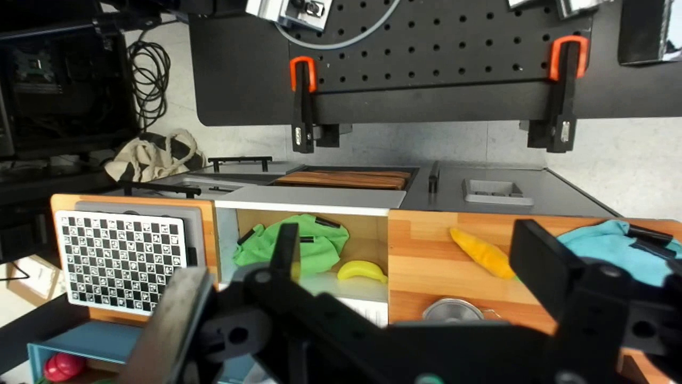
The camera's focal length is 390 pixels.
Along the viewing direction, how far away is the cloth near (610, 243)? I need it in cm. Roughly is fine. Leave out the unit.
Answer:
53
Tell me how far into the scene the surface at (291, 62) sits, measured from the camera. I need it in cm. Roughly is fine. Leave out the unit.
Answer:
45
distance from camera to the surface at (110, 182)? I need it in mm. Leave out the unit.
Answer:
1389
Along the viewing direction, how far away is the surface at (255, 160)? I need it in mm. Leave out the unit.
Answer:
1168
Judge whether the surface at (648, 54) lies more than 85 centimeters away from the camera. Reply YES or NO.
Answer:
NO.
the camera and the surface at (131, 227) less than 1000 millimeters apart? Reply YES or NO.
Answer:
YES.
